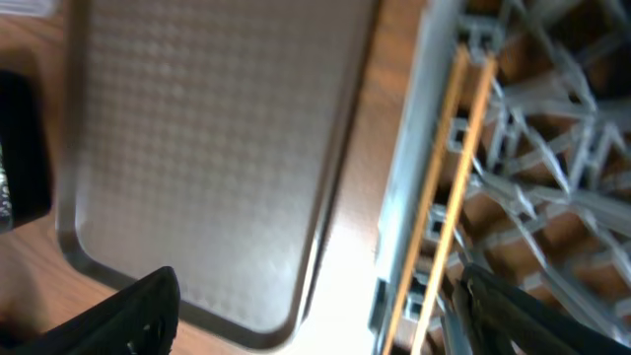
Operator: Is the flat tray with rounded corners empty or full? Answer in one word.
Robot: Empty
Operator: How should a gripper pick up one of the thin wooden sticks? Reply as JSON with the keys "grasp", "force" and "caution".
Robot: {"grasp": "pinch one stick across its narrow width", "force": "gentle but firm", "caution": "avoid catching the other stick or the grey lattice beside it"}
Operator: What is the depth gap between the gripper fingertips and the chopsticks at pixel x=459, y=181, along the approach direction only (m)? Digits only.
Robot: 0.133
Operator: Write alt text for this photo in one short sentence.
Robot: A blurry view from above of a flat tray beside a grey lattice-like rack holding two thin wooden sticks.
